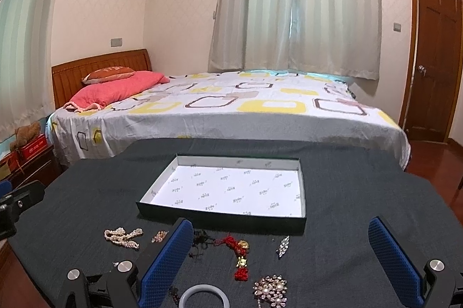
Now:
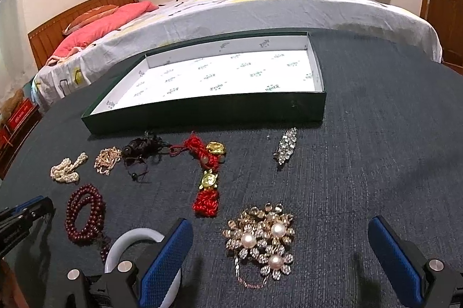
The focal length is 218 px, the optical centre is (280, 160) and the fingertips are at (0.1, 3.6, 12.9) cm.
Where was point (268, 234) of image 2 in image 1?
[275, 288]
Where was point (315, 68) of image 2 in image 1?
[302, 192]
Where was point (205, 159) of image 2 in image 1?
[238, 251]
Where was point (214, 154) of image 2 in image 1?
[243, 248]
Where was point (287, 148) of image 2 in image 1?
[283, 248]
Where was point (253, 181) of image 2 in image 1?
[265, 264]
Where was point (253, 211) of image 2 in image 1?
[267, 278]
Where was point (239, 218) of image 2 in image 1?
[260, 281]
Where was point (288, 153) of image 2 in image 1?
[284, 250]
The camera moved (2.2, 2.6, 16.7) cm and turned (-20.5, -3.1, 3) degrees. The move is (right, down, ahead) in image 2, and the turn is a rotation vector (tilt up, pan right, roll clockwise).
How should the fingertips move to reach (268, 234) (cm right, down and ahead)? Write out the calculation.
Same point in image 1: (275, 288)
Lens distortion: too large to triangulate
Estimated depth ≈ 13.1 cm
Right of the camera ≈ -0.8 cm
Down from the camera ≈ 4.7 cm
From the fingertips = (right, down, depth) - fingertips = (-0.8, 4.7, 13.1) - (0.1, 3.6, 12.9) = (-0.9, 1.1, 0.2) cm
Would the fingertips close on that exact spot? maybe
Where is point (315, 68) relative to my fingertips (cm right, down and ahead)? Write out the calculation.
Same point in image 1: (302, 192)
Lens distortion: too large to triangulate
Estimated depth ≈ 25.7 cm
Right of the camera ≈ 4.4 cm
Down from the camera ≈ -11.6 cm
From the fingertips = (right, down, depth) - fingertips = (4.4, -11.6, 25.7) - (0.1, 3.6, 12.9) = (4.3, -15.2, 12.8) cm
Would the fingertips close on that exact spot? no
